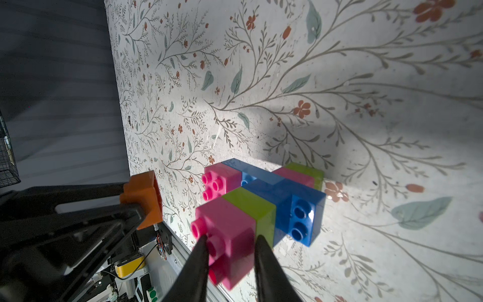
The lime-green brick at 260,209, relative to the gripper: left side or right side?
Right.
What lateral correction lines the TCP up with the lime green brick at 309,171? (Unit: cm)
6.8 cm right.
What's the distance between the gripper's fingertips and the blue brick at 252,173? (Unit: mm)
About 60 mm.
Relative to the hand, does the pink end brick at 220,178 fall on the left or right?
Left.
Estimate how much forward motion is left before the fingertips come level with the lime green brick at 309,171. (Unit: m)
About 0.067 m.
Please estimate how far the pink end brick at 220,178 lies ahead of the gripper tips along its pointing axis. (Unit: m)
About 0.055 m.
